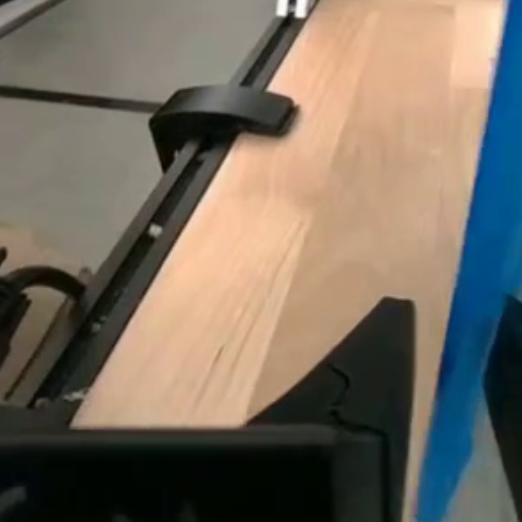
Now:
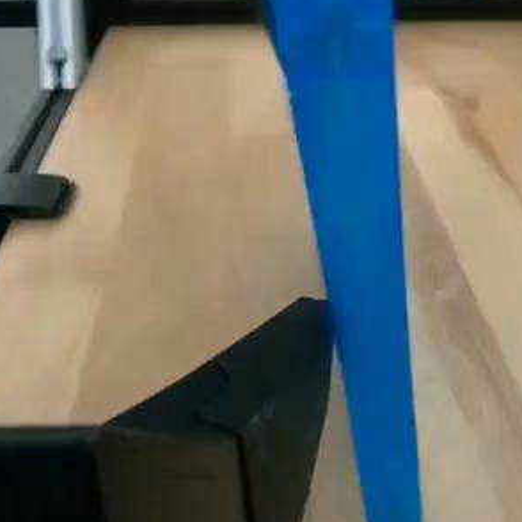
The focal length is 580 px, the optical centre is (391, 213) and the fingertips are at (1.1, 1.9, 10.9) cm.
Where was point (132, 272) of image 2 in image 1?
[343, 201]
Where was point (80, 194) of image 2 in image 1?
[303, 117]
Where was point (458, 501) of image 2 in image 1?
out of view
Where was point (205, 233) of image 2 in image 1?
[416, 176]
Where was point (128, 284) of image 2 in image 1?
[338, 211]
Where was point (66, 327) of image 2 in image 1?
[279, 240]
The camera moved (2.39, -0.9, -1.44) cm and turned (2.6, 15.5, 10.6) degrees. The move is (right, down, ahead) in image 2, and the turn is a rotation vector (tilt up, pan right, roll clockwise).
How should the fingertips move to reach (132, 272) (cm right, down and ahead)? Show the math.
Same point in image 1: (343, 201)
Lens distortion: small
With the camera's turn undone = (343, 201) rotated by (-2.6, -15.5, -10.6) degrees = (179, 252)
Shift in x = 179 − 132 = 47 px
Pixels from centre = 179 − 391 = -212 px
Depth = (focal length × move right − pixels from centre × move ahead) / shift = (580 × 2.39 − (-212) × (-1.44)) / 47 = (1386.2 − 305.28) / 47 = 1080.92 / 47 = 23.0 cm
Right of the camera = (x − centre x) × depth / focal length = (132 − 391) × 23.0 / 580 = -10.3 cm
Down from the camera = (y − centre y) × depth / focal length = (272 − 213) × 23.0 / 580 = 2.3 cm
Offset = (right, down, depth) − fingertips = (-10.3, 2.3, 23.0) − (1.1, 1.9, 10.9) = (-11.4, 0.4, 12.1) cm
Would the fingertips close on that exact spot? no
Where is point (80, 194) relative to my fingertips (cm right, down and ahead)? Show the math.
Same point in image 1: (303, 117)
Lens distortion: small
With the camera's turn undone = (303, 117) rotated by (-2.6, -15.5, -10.6) degrees = (118, 171)
Shift in x = 118 − 80 = 38 px
Pixels from centre = 118 − 391 = -273 px
Depth = (focal length × move right − pixels from centre × move ahead) / shift = (580 × 2.39 − (-273) × (-1.44)) / 38 = (1386.2 − 393.12) / 38 = 993.08 / 38 = 26.1 cm
Right of the camera ≈ -14.1 cm
Down from the camera ≈ -0.9 cm
Offset = (right, down, depth) − fingertips = (-14.1, -0.9, 26.1) − (1.1, 1.9, 10.9) = (-15.2, -2.8, 15.2) cm
Would the fingertips close on that exact spot? no
